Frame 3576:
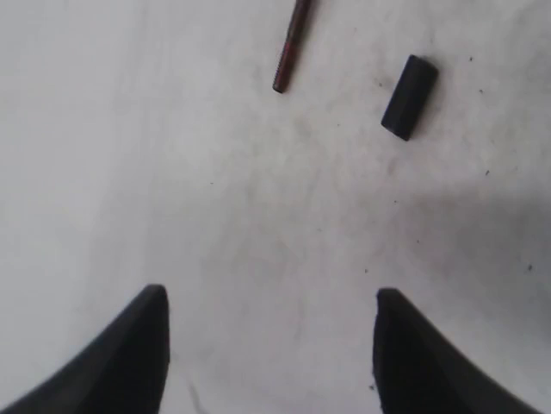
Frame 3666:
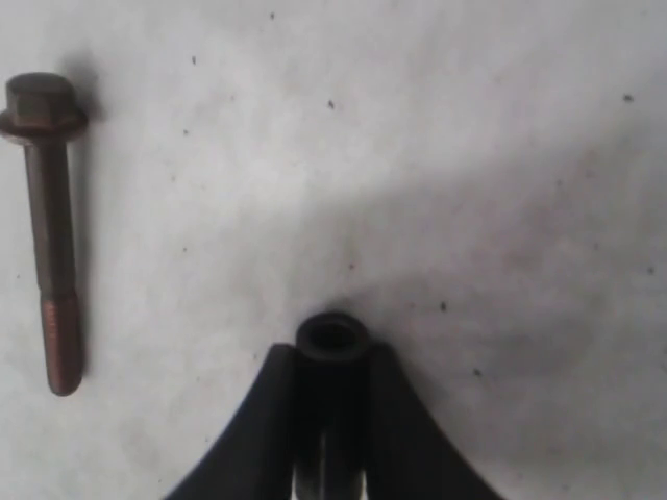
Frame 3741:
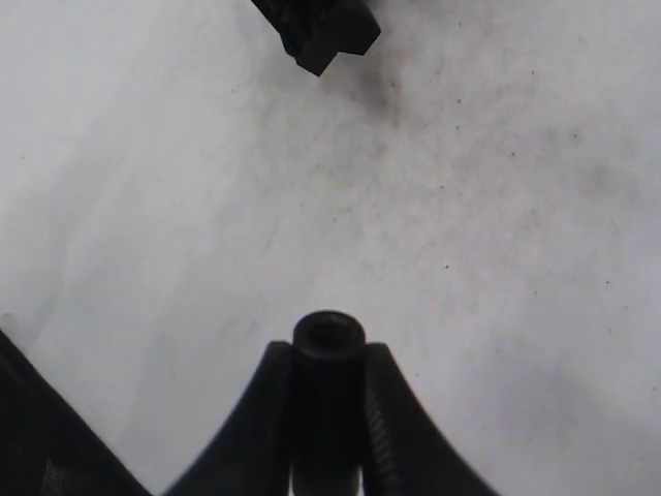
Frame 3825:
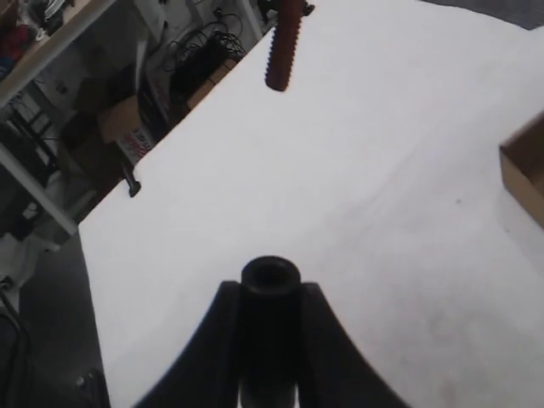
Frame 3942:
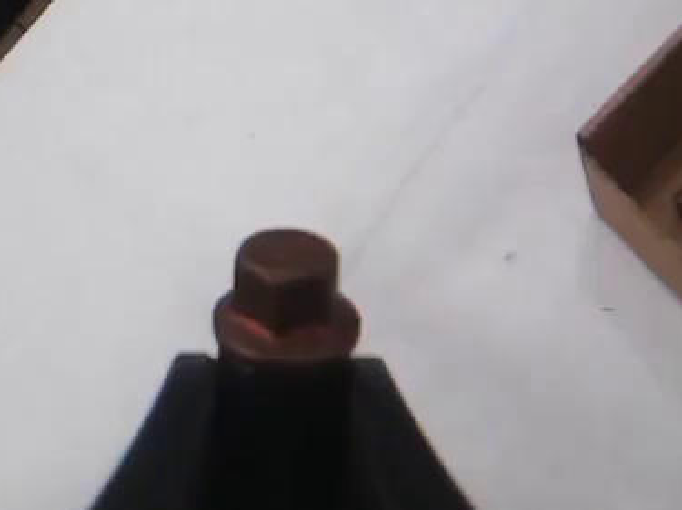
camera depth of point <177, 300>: 0.439 m.
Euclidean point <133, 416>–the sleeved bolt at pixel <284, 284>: 0.337 m.
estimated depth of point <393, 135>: 0.443 m.
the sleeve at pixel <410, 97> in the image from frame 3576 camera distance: 0.198 m.
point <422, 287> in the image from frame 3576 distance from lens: 0.218 m.
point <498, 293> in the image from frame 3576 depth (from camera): 0.204 m.
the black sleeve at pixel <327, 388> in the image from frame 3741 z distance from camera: 0.101 m.
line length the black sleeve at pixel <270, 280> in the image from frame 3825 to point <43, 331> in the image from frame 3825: 0.512 m.
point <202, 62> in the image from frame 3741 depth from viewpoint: 0.346 m.
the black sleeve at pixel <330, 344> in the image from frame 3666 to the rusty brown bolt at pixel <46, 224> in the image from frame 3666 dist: 0.071 m.
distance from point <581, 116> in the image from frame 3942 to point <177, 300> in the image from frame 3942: 0.203 m.
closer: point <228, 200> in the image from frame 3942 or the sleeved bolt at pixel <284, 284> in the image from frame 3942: The sleeved bolt at pixel <284, 284> in the image from frame 3942.
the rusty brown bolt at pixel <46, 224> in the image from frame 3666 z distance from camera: 0.123 m.
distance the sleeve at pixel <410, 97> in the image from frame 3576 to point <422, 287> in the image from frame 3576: 0.093 m.
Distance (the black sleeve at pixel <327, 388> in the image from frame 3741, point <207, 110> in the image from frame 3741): 0.277 m.
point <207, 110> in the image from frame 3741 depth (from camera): 0.344 m.
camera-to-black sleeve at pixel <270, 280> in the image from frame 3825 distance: 0.111 m.
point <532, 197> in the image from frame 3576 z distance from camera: 0.192 m.
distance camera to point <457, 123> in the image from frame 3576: 0.199 m.
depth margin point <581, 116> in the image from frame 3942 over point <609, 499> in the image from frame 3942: 0.074 m.
